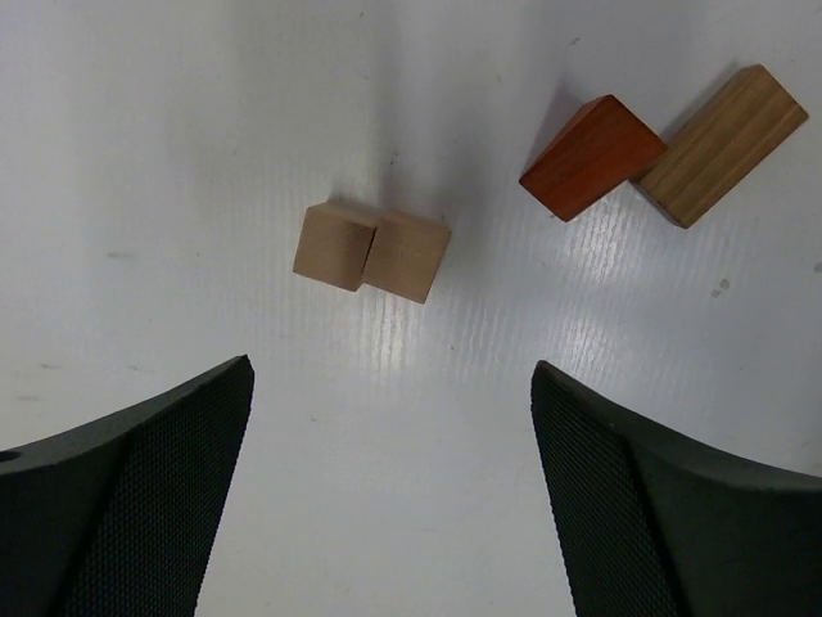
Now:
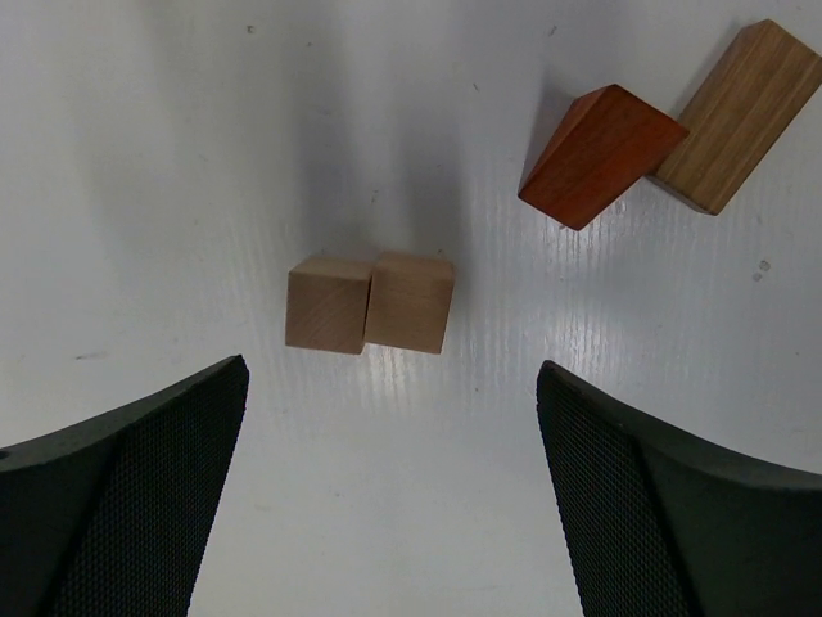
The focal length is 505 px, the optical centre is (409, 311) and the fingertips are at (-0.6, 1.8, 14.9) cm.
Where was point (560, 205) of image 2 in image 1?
[553, 195]
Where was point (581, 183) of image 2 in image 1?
[572, 178]
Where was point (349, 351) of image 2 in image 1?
[347, 287]
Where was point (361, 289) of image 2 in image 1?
[367, 234]
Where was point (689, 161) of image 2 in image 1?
[670, 176]
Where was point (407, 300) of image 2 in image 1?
[404, 251]
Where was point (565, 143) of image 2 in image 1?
[564, 140]
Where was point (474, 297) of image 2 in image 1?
[465, 265]
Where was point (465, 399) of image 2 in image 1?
[441, 354]
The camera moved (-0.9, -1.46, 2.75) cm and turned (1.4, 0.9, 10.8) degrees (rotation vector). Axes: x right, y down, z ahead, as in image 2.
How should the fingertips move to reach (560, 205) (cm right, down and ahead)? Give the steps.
Same point in image 1: (553, 195)
Lens distortion: small
Corrected for the turn = (553, 195) rotated by (-1.4, -0.9, -10.8) degrees = (521, 184)
Shift in x = 521 − 560 = -39 px
Pixels from centre = 521 − 409 = 112 px
Depth = (focal length × move right − pixels from centre × move ahead) ÷ shift = (505 × (-0.9) − 112 × 2.75) ÷ (-39) = (-454.5 − 308) ÷ (-39) = -762.5 ÷ (-39) = 19.6 cm
Right of the camera = (x − centre x) × depth ÷ focal length = (560 − 409) × 19.6 ÷ 505 = 5.9 cm
Down from the camera = (y − centre y) × depth ÷ focal length = (205 − 311) × 19.6 ÷ 505 = -4.1 cm
From the fingertips = (right, down, depth) − fingertips = (5.9, -4.1, 19.6) − (-0.6, 1.8, 14.9) = (6.5, -5.9, 4.7) cm
If I closed now, would that point be between the fingertips? no
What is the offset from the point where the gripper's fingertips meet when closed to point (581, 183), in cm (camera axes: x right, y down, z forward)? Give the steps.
Same point in image 1: (572, 178)
Lens distortion: small
Corrected for the turn = (572, 178) rotated by (-1.4, -0.9, -10.8) degrees = (536, 165)
Shift in x = 536 − 581 = -45 px
Pixels from centre = 536 − 409 = 127 px
Depth = (focal length × move right − pixels from centre × move ahead) ÷ shift = (505 × (-0.9) − 127 × 2.75) ÷ (-45) = (-454.5 − 349.25) ÷ (-45) = -803.75 ÷ (-45) = 17.9 cm
Right of the camera = (x − centre x) × depth ÷ focal length = (581 − 409) × 17.9 ÷ 505 = 6.1 cm
Down from the camera = (y − centre y) × depth ÷ focal length = (183 − 311) × 17.9 ÷ 505 = -4.5 cm
From the fingertips = (right, down, depth) − fingertips = (6.1, -4.5, 17.9) − (-0.6, 1.8, 14.9) = (6.7, -6.3, 3.0) cm
If I closed now, would that point be between the fingertips? no
